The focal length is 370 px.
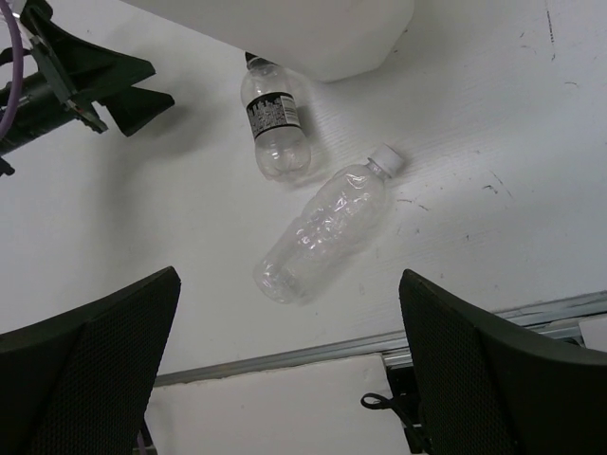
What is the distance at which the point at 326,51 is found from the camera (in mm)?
310

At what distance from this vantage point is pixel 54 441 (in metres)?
0.078

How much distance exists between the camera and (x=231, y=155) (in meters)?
0.486

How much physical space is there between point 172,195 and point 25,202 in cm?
32.6

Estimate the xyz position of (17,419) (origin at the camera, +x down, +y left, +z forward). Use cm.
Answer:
(3.4, 5.2, 6.7)

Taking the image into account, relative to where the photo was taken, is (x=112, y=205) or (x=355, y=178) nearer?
(x=355, y=178)

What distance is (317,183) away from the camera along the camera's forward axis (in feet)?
1.471

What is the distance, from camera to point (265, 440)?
518 millimetres

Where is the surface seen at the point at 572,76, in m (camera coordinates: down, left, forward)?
(-0.147, -0.251, 0.344)

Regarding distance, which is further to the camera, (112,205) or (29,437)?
(112,205)

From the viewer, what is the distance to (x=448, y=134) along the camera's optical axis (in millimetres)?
389

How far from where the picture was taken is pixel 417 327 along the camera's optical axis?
12.3 centimetres

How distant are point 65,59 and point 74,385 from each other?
0.401 m

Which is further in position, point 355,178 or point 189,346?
point 189,346

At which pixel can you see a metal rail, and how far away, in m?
(379, 346), 0.446 m

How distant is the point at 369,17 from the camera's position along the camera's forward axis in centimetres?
29.4

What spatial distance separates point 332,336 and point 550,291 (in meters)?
0.244

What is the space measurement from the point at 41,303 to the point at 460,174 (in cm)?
72.5
